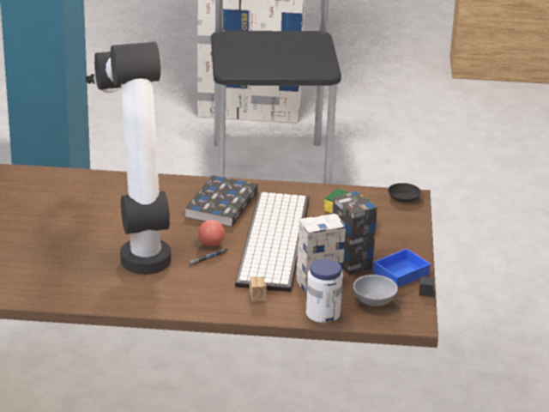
The block @ (426, 287) and the spot at pixel (87, 45): which of them is farther from the lens? The spot at pixel (87, 45).
What's the distance to the box @ (357, 230) from the camera position (m)? 3.24 m.
I'm wondering how far the tray @ (401, 267) is from the bowl @ (404, 191). (in m) 0.37 m.
What's the distance to the bowl @ (404, 191) from the camera position (m)? 3.64 m.
Depth of the tray @ (401, 267) from the viewer (m)? 3.33 m.
At what distance from the camera does the spot at pixel (368, 217) appear (m)? 3.24 m.
What distance is the spot at pixel (148, 266) from the camera at (m)? 3.26 m.
